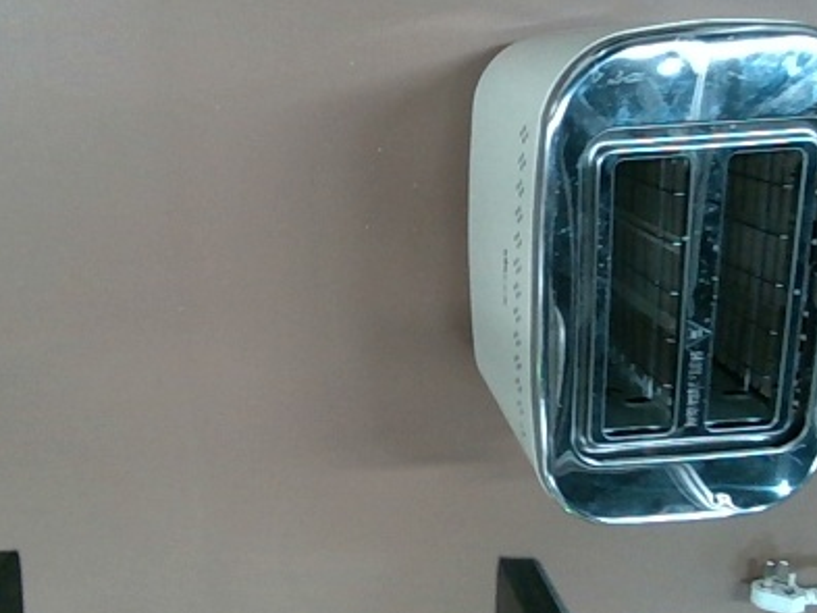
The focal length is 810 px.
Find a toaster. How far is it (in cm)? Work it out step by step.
Pixel: (689, 302)
Endpoints: (668, 25), (668, 520)
Span in the image = 520 - 25 = 495 px
True span ≈ 24.7 cm
Distance = focal length · true span / span in the image = 810 · 24.7 / 495 = 40.4 cm
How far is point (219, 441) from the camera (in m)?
0.589
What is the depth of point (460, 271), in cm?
55.8
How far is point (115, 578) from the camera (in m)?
0.619
